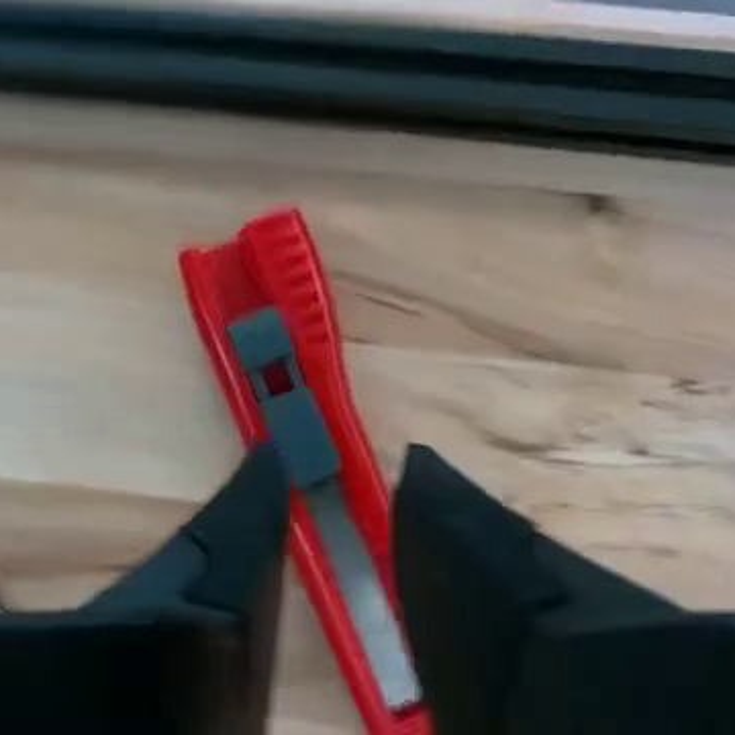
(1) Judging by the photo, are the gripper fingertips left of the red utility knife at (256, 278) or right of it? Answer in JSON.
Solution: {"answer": "right"}
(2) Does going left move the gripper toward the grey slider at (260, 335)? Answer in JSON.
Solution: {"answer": true}
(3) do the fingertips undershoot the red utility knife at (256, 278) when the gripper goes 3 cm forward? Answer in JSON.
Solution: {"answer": true}
